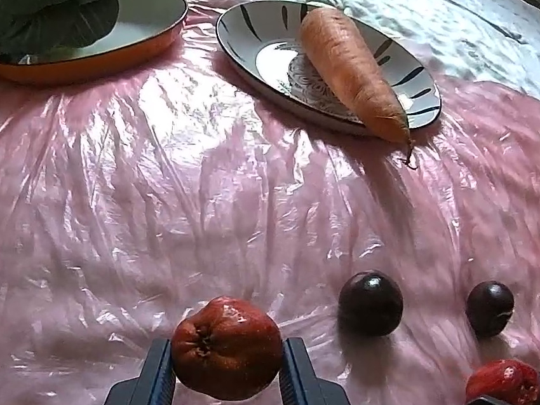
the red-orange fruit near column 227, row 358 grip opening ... 3 centimeters
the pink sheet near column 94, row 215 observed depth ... 16 centimeters
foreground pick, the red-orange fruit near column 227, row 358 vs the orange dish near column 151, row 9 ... The red-orange fruit
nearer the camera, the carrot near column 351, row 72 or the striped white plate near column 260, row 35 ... The carrot
